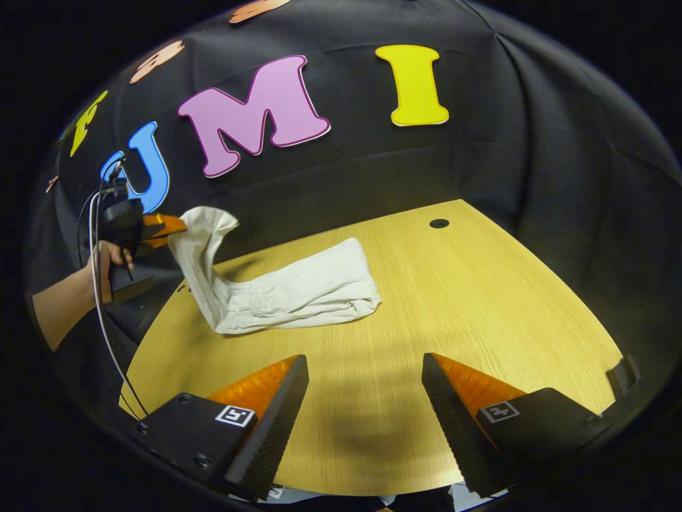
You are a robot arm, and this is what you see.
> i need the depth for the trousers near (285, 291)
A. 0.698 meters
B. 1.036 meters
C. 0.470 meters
C
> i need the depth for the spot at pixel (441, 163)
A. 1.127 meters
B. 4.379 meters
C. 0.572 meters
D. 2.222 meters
C
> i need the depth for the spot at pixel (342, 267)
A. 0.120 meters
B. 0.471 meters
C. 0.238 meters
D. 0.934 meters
B
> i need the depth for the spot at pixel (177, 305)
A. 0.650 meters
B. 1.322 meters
A
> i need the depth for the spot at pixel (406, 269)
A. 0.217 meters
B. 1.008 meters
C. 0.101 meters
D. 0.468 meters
D
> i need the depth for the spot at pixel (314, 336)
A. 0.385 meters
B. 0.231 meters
A
